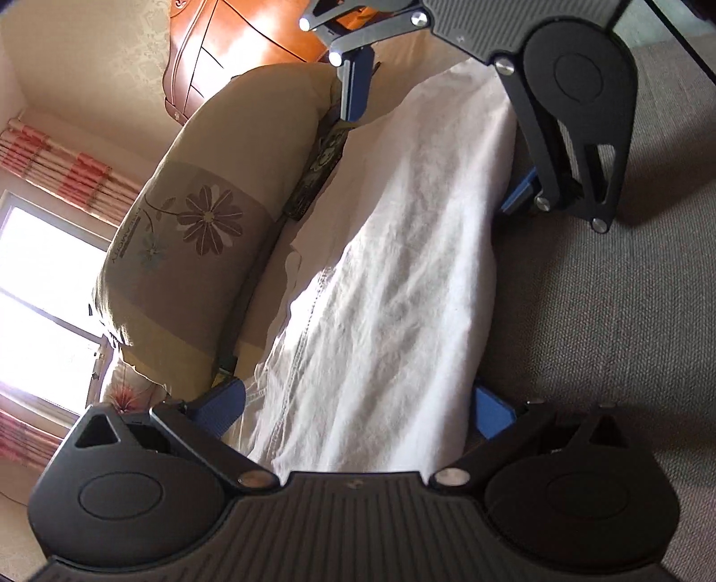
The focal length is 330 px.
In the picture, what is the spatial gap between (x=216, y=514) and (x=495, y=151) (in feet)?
0.706

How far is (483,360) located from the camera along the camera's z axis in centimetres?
14.7

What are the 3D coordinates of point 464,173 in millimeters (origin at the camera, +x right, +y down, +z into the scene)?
(73, -85, 200)

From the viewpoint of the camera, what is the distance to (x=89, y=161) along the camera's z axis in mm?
1681

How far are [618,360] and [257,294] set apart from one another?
455 millimetres

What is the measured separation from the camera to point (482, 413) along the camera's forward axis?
0.396 ft

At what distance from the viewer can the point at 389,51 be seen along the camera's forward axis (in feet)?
1.576

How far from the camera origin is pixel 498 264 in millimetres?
160

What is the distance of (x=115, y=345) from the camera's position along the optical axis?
49.6cm

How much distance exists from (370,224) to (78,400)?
2732mm

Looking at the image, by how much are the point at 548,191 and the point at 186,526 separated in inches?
6.17

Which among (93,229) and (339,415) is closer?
(339,415)

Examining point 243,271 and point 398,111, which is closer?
point 398,111

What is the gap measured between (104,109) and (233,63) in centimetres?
139.5

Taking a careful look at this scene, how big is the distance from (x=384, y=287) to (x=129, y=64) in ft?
6.056

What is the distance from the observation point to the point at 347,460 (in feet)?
0.607

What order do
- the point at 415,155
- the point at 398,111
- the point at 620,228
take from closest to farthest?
the point at 620,228
the point at 415,155
the point at 398,111

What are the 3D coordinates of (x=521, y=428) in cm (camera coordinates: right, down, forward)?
(4.5, 3.4, 7.7)

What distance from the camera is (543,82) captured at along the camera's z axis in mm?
83

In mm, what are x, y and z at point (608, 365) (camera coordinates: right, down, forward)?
(96, 24, 97)

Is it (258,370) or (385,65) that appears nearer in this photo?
(258,370)

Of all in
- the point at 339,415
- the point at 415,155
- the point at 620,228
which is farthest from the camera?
the point at 415,155

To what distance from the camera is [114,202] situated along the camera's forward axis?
1813 mm
